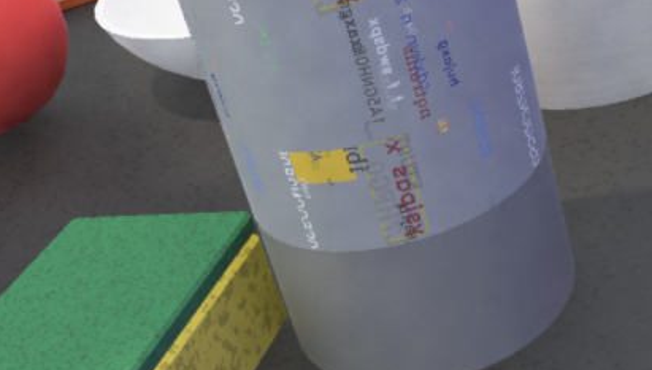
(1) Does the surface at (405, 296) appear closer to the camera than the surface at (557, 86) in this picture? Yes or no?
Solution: yes
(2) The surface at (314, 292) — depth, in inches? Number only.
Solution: 12.0
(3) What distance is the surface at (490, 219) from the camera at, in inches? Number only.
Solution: 11.4
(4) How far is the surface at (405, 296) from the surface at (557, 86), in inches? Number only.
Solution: 5.4
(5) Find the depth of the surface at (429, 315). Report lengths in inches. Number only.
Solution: 11.7
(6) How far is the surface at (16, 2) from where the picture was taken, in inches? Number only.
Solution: 19.3
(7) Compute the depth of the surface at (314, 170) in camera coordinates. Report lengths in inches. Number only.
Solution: 11.1
